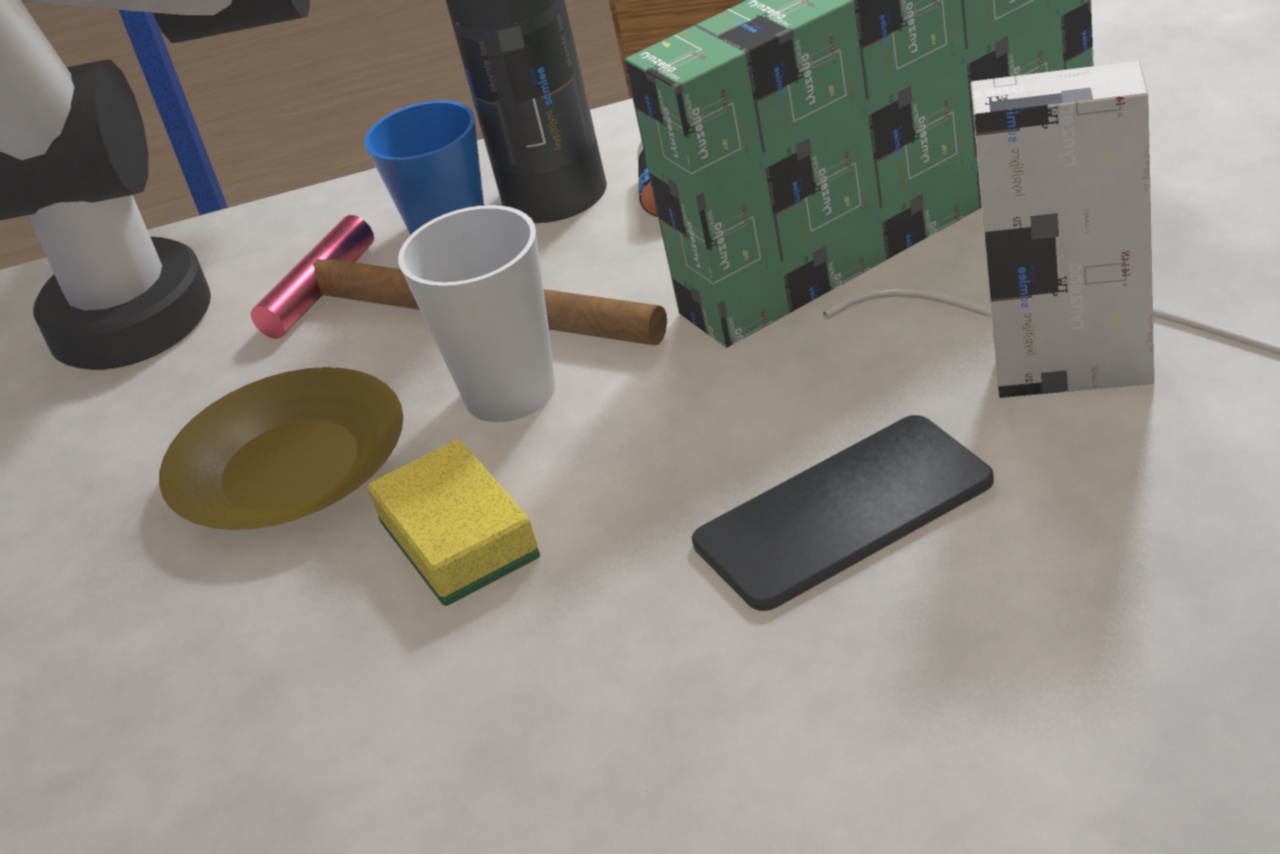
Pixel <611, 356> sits 114.2 centimeters from the camera.
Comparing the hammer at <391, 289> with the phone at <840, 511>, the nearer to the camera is the phone.
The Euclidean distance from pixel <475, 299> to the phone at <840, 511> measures 23.9 centimeters.
